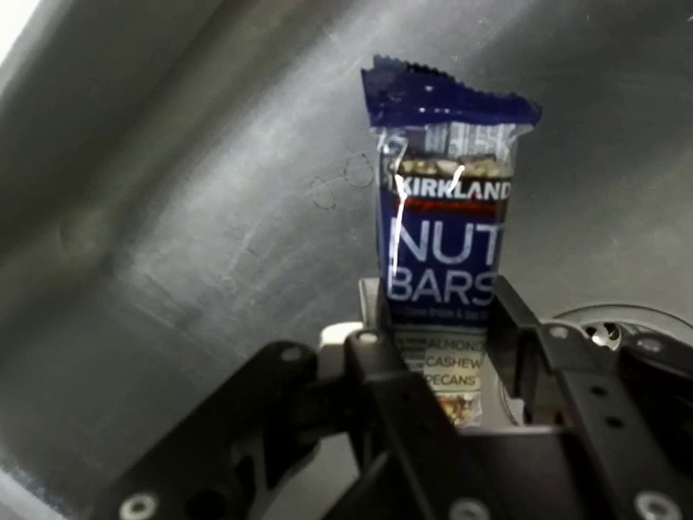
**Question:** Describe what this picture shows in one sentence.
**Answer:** A black robotic gripper is positioned around a wrapped Kirkland nut bar in a metal sink.

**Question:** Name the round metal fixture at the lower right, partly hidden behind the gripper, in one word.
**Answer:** Drain

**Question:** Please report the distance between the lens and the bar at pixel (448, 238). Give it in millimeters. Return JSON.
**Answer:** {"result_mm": 139}

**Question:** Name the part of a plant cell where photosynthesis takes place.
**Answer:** The chloroplast

